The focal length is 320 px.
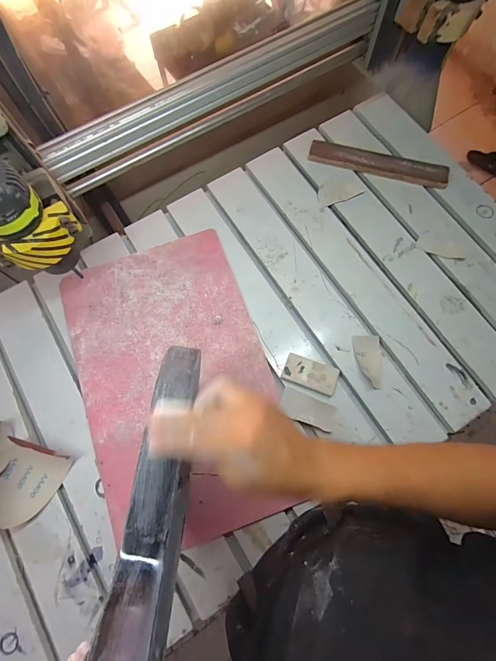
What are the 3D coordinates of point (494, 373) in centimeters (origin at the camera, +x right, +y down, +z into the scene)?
(45.4, 7.9, 59.9)

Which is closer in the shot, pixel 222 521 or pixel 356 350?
pixel 222 521

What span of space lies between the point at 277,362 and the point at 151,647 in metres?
0.441

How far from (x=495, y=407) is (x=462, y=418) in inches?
39.09

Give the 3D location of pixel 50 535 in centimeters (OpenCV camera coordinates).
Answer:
(-32.5, 33.7, 53.3)

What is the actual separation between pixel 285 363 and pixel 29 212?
441 millimetres

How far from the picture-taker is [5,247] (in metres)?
0.408

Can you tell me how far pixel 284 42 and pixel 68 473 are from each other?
0.838 metres

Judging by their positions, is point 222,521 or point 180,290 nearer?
point 222,521

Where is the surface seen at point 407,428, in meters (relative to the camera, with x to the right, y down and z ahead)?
(0.282, 0.174, 0.573)

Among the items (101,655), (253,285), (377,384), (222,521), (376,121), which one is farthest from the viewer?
(376,121)

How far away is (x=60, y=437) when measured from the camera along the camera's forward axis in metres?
0.572

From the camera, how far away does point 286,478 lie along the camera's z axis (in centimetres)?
26.8

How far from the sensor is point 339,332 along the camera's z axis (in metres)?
0.623

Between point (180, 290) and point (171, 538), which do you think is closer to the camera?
point (171, 538)

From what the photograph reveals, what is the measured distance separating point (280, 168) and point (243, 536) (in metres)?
0.732

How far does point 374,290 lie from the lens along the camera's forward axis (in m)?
0.641

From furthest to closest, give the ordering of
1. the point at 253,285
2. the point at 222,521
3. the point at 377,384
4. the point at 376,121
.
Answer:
1. the point at 376,121
2. the point at 253,285
3. the point at 377,384
4. the point at 222,521

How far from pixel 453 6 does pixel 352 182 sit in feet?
0.933

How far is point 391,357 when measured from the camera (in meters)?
0.613

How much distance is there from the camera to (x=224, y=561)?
522mm

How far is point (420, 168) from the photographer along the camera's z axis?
693 mm

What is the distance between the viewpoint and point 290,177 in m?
0.718
